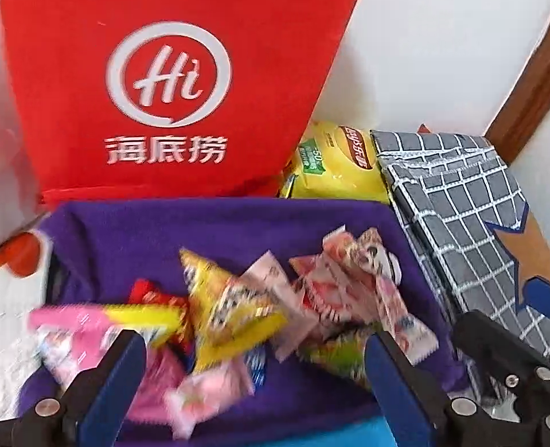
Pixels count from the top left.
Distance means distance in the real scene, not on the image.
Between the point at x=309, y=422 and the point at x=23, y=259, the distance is 27.9 cm.
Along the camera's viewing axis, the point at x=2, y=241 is 25.8 cm out.
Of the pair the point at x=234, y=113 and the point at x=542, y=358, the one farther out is the point at x=234, y=113.
